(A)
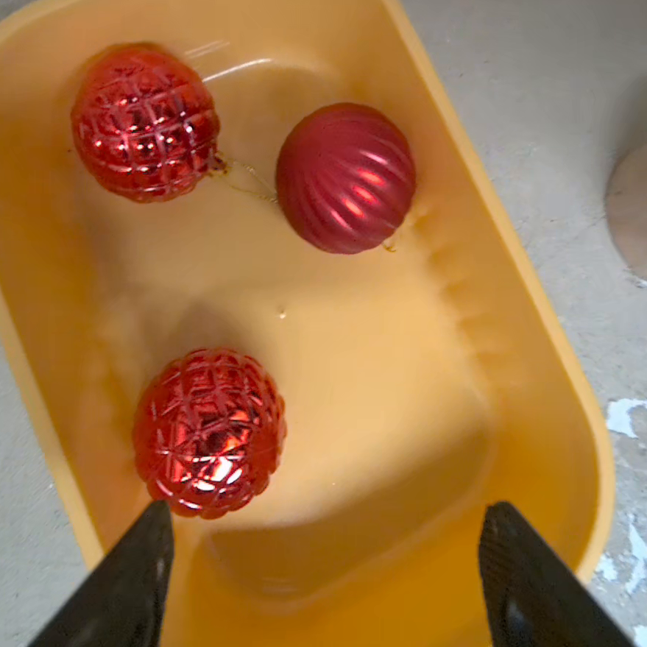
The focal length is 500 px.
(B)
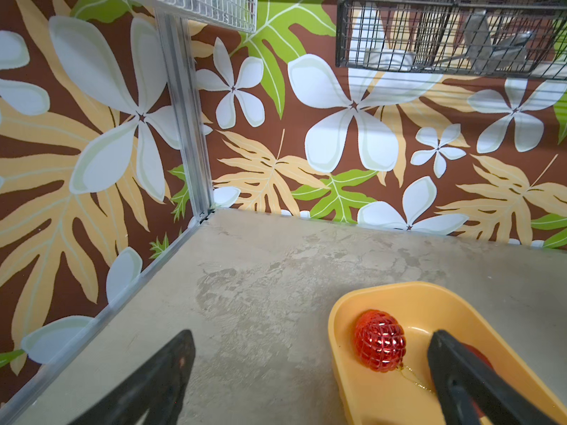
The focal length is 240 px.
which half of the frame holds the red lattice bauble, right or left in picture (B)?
right
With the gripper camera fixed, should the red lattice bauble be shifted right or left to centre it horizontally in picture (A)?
right
